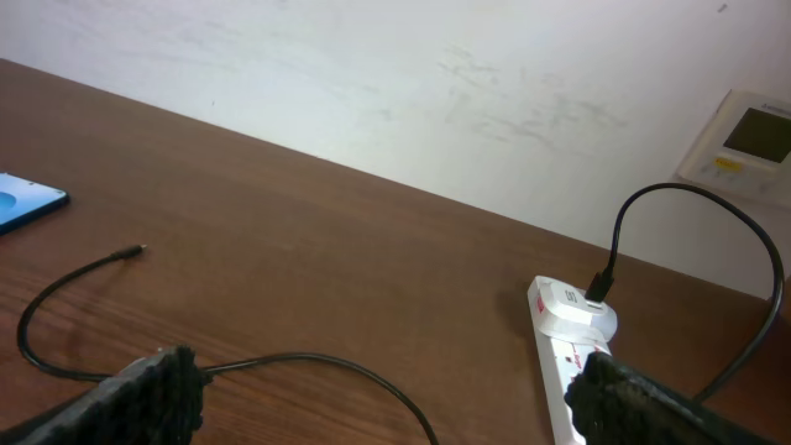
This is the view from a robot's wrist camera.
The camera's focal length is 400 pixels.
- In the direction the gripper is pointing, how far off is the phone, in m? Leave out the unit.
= 0.261
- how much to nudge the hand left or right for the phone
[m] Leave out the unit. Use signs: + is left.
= 0.328
